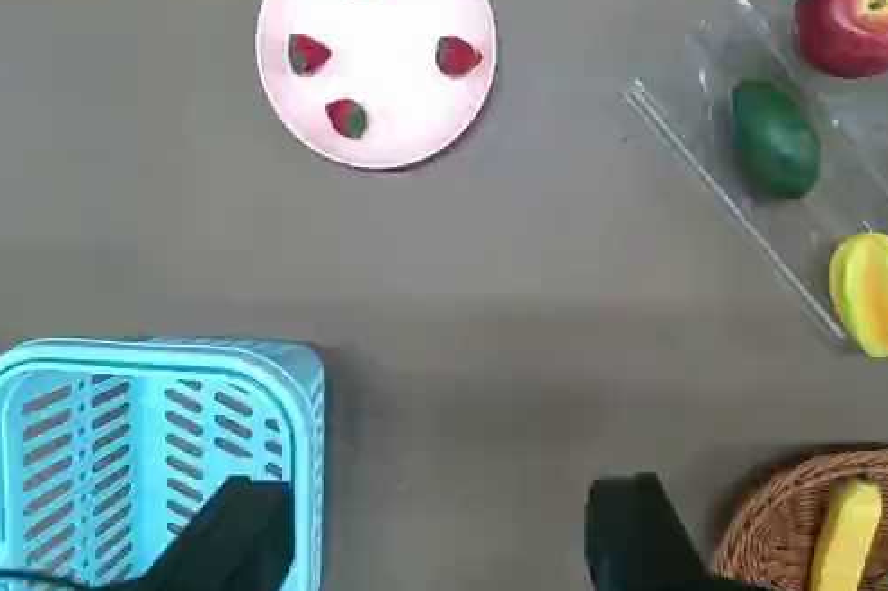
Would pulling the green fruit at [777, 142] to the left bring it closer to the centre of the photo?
yes
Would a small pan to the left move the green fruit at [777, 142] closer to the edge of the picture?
yes
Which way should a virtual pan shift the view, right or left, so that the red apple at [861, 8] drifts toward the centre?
right
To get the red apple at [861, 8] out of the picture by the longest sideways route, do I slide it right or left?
left
